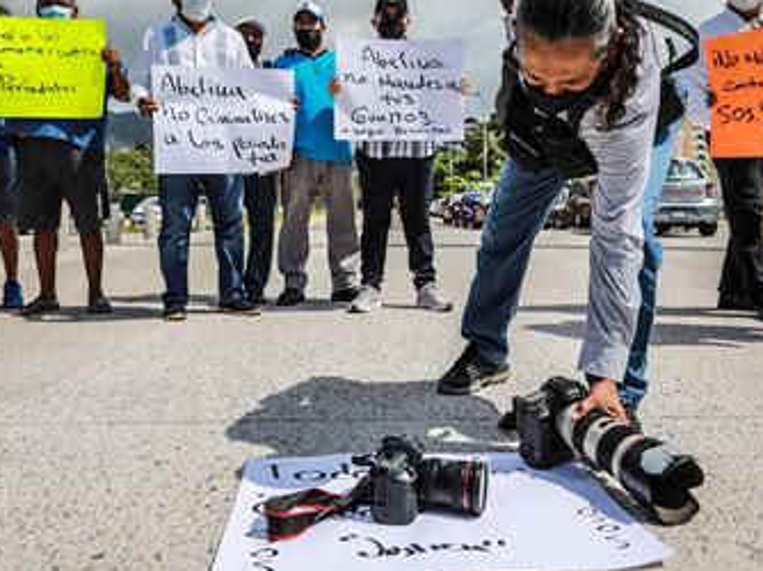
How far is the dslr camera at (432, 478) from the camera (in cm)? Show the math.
Endpoints: (363, 480), (488, 480)
Actual size ≈ 27.4 cm
Size in the image = 488 - 363 = 125 px
Focal length ≈ 750 px
Depth = focal length * actual size / size in the image = 750 * 27.4 / 125 = 164.4 cm
